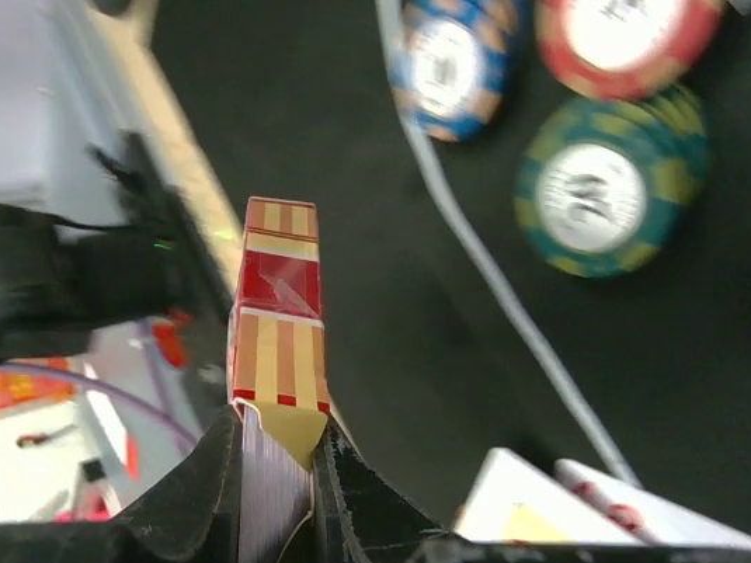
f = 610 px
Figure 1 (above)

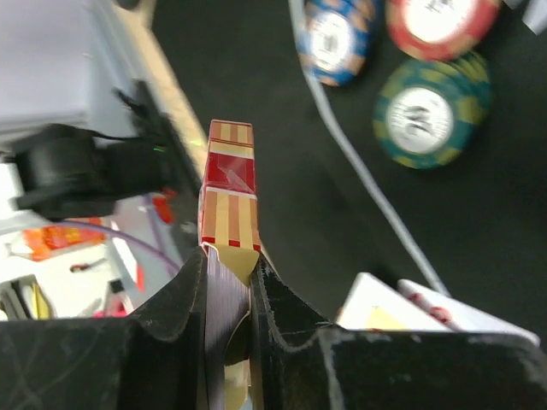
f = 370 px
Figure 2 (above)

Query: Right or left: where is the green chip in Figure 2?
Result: Right.
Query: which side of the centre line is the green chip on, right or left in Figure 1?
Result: Right.
